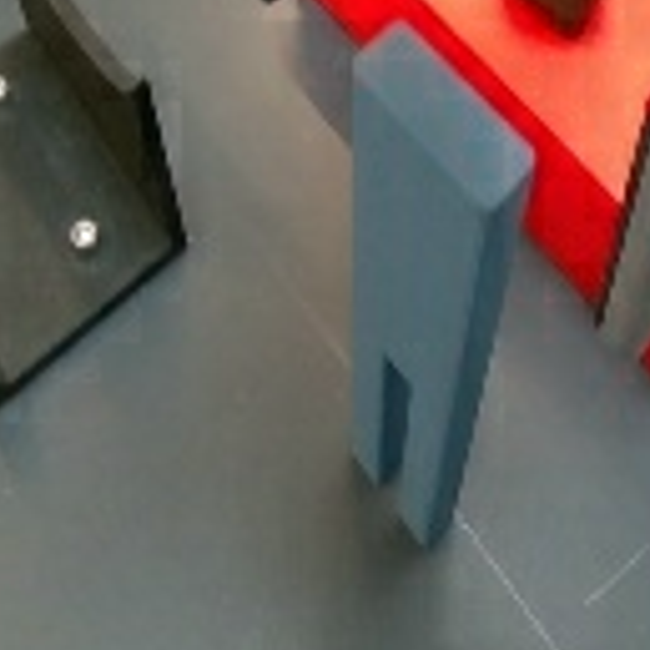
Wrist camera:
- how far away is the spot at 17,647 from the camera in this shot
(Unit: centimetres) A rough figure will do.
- 27 centimeters.
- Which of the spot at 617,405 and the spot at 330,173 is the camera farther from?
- The spot at 330,173.
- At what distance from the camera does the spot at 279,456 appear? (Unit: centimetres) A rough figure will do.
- 29 centimeters.
